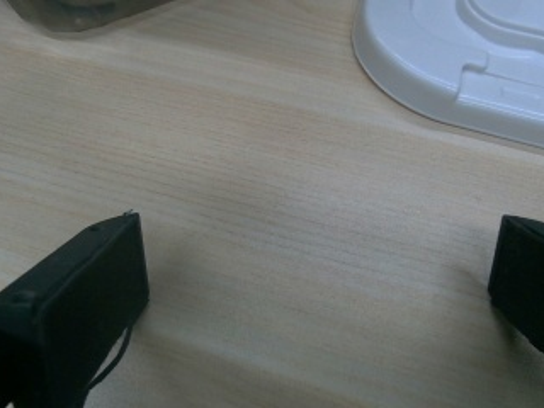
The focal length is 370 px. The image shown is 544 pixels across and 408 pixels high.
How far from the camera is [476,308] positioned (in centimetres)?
9.4

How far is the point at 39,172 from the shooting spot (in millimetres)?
117

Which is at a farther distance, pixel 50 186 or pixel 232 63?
pixel 232 63

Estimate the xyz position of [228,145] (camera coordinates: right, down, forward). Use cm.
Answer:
(-1.4, -1.9, 12.0)

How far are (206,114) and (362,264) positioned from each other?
71mm

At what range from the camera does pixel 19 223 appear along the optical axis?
0.109 m

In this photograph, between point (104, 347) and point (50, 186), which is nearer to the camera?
point (104, 347)

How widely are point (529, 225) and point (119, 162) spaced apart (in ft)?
0.365

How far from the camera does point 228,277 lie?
0.327 feet

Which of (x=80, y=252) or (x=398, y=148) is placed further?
(x=398, y=148)

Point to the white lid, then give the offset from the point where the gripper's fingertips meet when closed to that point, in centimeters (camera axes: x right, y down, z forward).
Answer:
(512, 68), offset (6.8, -5.2, 0.8)

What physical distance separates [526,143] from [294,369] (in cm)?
10.2

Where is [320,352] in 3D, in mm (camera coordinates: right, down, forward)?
(12, 36, 90)

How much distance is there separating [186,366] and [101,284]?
0.112 ft

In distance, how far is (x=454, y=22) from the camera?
0.131m

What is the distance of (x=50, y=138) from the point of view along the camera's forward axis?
4.86 inches

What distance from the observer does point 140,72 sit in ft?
0.449

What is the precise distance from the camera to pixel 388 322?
9.3 centimetres
